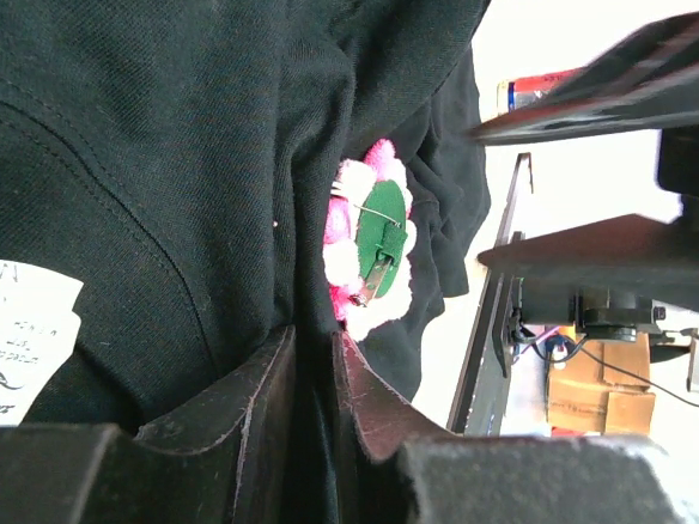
| the white label seen at [1, 330] depth (from camera) | 7.6 centimeters |
| gripper lateral delta to the white label seen at [1, 330] | 4.7 centimeters left |
